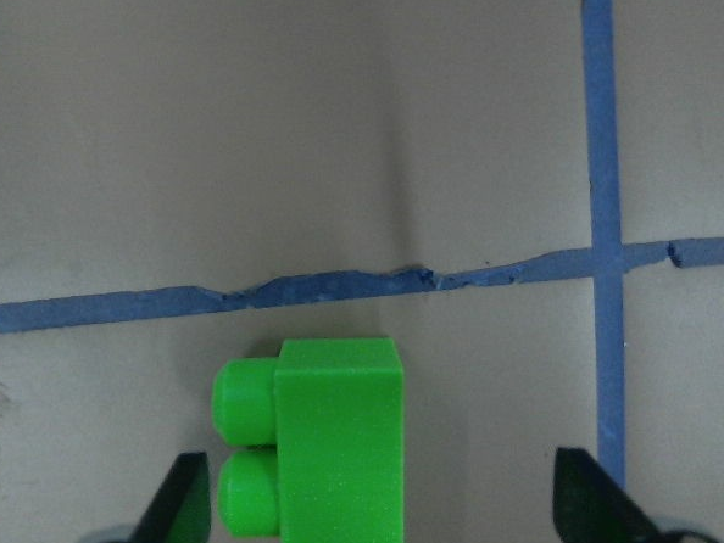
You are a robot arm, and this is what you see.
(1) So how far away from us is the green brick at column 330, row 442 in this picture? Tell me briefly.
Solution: 16.7 centimetres, roughly.
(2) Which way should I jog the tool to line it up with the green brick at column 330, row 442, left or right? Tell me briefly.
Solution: Looks like left.
